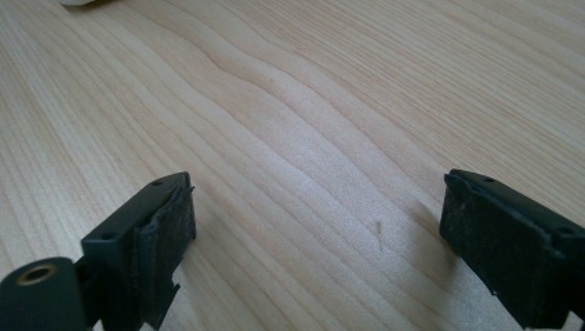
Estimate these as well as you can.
Camera distance of point column 337, row 254?
=> ~100 mm
Estimate how far from the lens point column 399, row 37 is.
=> ~148 mm
What is the distance between point column 381, row 112 and point column 370, row 254, measured point to point?
=> ~60 mm
Now determine: point column 381, row 112 or point column 370, row 254, which is farther from the camera?
=> point column 381, row 112
Please estimate how far point column 399, row 37 lies from point column 273, row 171.
=> ~95 mm
Give me the range from the camera to point column 322, row 163.
=> ~115 mm
How far is point column 322, row 163 located from point column 76, row 133?
=> ~99 mm
Estimate the distance between the camera and point column 273, row 171.
=> ~113 mm
